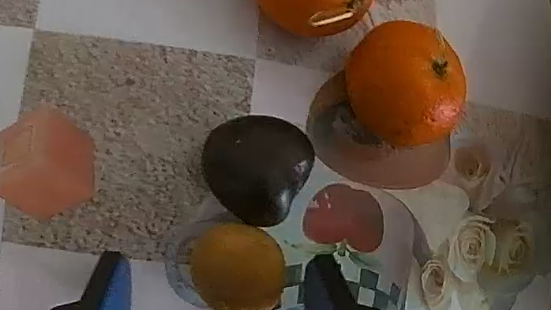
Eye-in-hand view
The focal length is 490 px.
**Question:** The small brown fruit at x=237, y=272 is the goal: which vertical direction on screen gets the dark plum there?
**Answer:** down

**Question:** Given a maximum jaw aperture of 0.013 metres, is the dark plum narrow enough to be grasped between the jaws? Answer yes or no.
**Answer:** no

